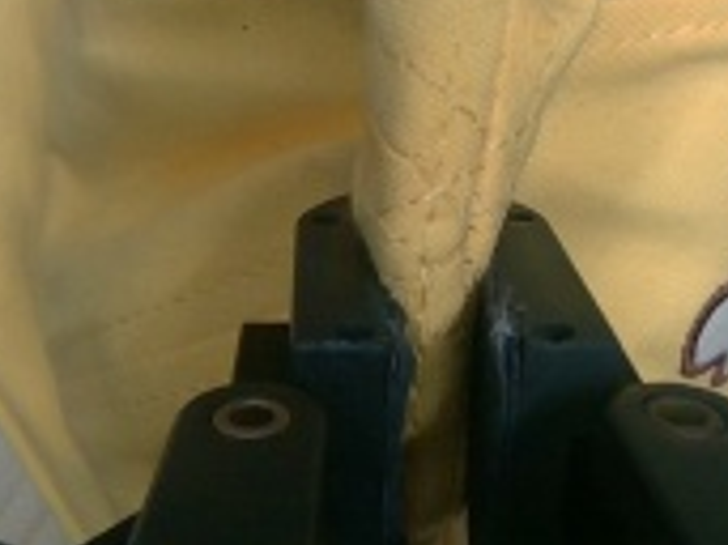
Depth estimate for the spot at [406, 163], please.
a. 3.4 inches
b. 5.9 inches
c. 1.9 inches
a. 3.4 inches

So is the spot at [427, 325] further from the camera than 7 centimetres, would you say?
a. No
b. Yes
b. Yes

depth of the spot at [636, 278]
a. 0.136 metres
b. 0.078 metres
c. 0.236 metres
a. 0.136 metres

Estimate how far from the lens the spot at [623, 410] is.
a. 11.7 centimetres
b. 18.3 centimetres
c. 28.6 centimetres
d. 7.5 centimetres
d. 7.5 centimetres

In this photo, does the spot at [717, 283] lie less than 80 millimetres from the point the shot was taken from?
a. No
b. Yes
a. No

